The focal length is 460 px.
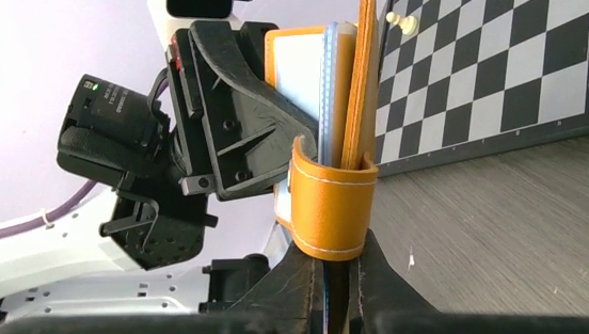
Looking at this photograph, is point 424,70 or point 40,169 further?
point 40,169

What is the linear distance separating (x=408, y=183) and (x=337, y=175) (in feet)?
1.254

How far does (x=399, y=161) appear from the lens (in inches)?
18.12

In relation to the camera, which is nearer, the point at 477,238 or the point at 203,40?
the point at 203,40

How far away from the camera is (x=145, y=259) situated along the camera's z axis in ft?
1.277

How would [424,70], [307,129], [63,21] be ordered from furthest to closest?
[63,21]
[424,70]
[307,129]

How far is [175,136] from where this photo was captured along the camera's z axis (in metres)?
0.325

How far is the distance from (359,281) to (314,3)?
669mm

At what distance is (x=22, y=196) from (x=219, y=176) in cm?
60.6

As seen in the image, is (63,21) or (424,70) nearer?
(424,70)

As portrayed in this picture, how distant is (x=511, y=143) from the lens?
1.041ft

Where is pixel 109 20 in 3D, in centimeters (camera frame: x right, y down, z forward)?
(-24.9, -19.9, 66.7)

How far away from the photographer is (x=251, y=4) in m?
0.692

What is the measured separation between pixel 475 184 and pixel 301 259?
30.4cm

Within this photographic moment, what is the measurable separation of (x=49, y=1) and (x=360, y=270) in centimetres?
68.3

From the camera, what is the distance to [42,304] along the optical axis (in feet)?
1.537

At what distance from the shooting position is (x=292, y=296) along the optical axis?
8.6cm

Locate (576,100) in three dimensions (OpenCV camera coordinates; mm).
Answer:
(179, -42, 273)

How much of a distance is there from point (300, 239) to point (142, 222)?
28.4cm

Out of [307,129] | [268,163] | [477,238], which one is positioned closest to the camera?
[307,129]

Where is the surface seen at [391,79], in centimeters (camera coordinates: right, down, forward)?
(11.2, -10.1, 52.6)

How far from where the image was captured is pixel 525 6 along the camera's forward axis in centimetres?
34.1

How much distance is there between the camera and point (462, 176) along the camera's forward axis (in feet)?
1.279
